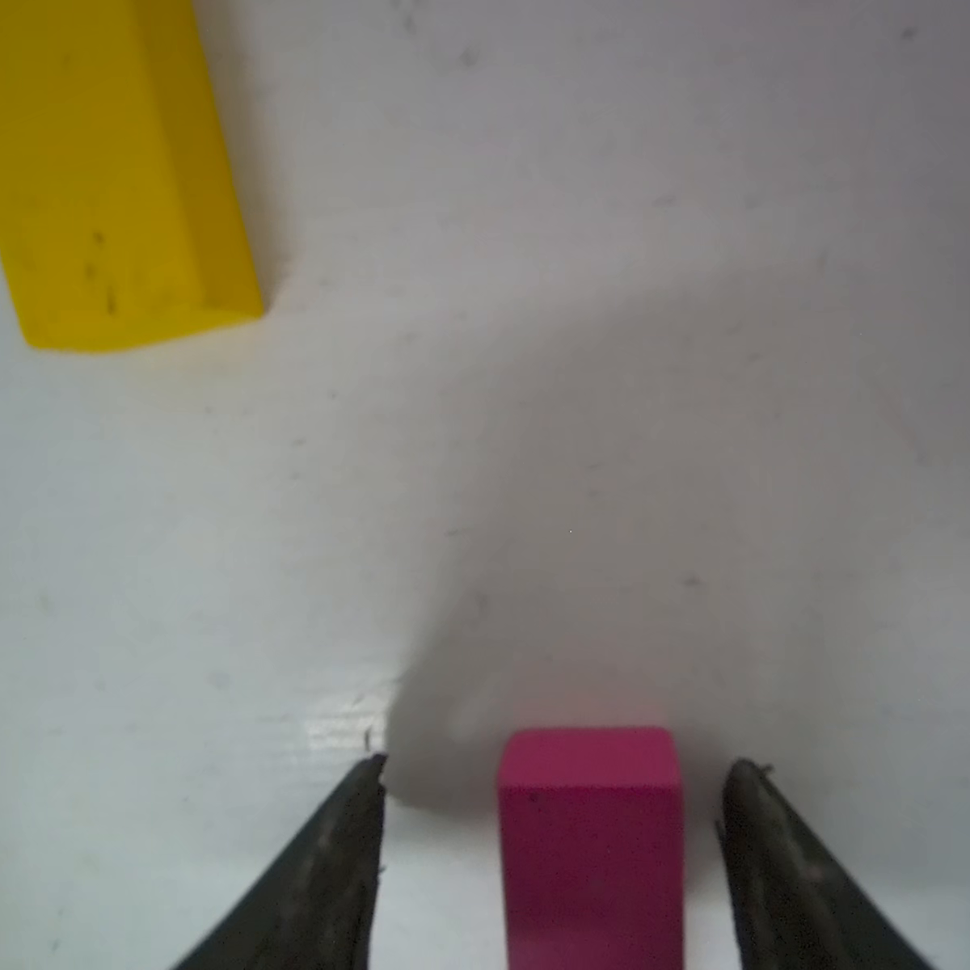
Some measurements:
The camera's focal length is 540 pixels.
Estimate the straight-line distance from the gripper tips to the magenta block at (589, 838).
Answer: 0.5 inches
